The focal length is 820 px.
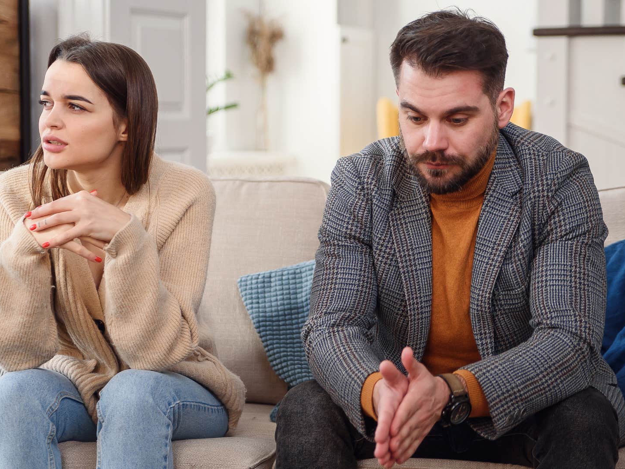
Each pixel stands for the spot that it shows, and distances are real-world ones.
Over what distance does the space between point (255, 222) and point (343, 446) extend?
739 millimetres

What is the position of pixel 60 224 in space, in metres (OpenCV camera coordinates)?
(-0.41, -0.02, 1.32)

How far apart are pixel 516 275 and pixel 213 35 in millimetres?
4979

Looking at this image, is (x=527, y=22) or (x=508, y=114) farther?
(x=527, y=22)

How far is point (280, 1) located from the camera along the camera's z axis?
639 cm

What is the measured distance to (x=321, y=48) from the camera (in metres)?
6.23

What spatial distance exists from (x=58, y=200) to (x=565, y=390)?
87 centimetres

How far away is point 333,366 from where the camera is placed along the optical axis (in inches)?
52.8

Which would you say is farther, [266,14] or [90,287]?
[266,14]

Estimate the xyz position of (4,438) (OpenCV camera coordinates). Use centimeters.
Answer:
(-48, 32, 126)

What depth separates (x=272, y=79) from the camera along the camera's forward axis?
21.6 ft

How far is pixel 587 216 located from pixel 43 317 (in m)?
0.96

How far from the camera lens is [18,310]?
4.48ft

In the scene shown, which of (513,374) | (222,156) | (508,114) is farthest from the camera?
(222,156)

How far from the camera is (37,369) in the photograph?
1.38 metres

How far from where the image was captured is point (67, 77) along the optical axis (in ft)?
4.65

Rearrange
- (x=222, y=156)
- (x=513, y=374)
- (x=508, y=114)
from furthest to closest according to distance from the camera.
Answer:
(x=222, y=156) > (x=508, y=114) > (x=513, y=374)

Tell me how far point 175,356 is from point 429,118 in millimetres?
597

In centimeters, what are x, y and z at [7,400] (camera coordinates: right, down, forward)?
(-49, 26, 129)

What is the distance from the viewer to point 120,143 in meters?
1.51

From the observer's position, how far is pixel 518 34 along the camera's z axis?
6080 millimetres

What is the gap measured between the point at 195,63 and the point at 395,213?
6.56ft

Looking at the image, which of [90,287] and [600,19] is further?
[600,19]
